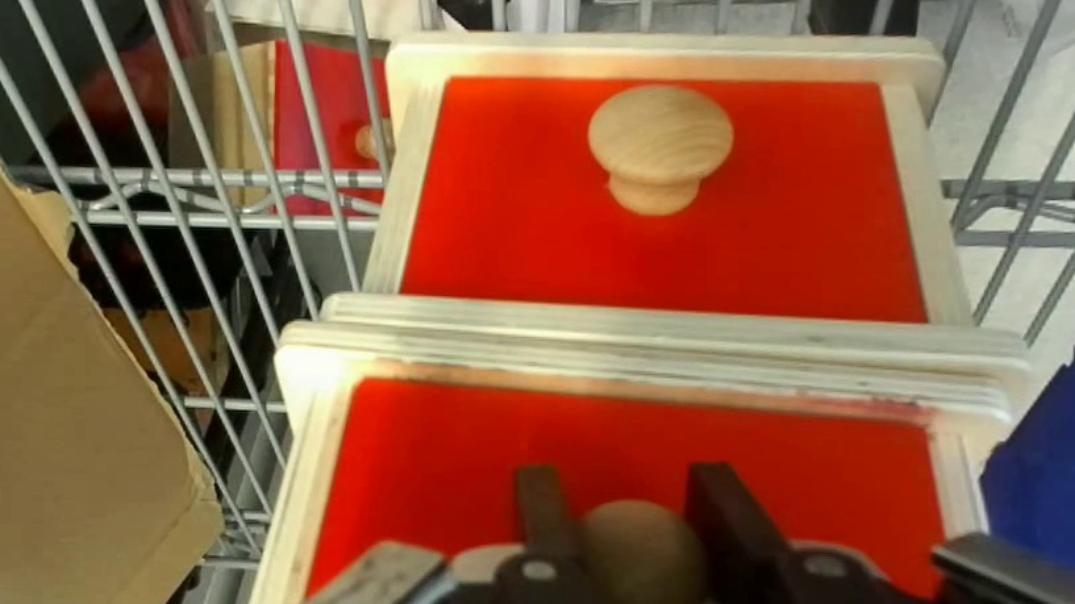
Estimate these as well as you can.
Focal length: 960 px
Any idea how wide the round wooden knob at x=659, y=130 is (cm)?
~3.0 centimeters.
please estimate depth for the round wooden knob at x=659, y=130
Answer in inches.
~8.8 inches.
